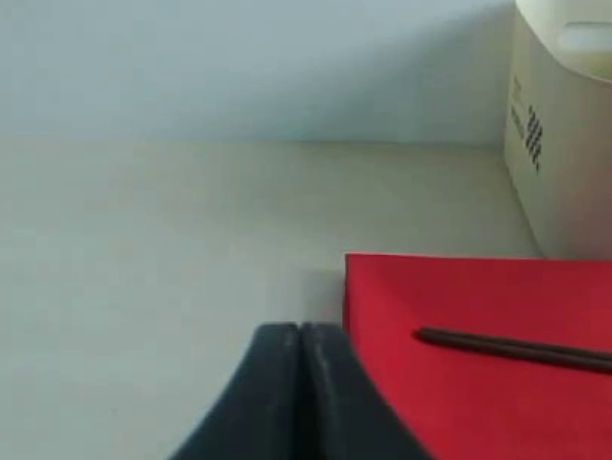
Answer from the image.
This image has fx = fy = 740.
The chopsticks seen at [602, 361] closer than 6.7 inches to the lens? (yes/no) No
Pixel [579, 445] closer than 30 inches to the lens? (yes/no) Yes
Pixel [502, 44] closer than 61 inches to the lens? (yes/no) Yes
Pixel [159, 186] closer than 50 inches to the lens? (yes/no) Yes
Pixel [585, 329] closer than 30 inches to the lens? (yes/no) Yes
